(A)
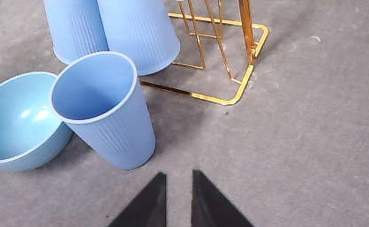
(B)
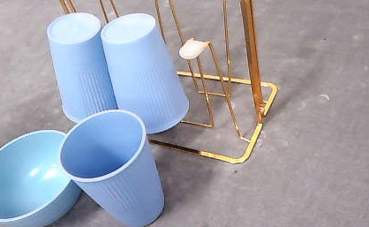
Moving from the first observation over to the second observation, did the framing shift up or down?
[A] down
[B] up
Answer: [B] up
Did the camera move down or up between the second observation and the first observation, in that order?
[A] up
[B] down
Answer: [B] down
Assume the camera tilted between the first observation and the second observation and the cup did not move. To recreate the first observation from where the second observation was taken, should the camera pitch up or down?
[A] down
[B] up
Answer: [A] down
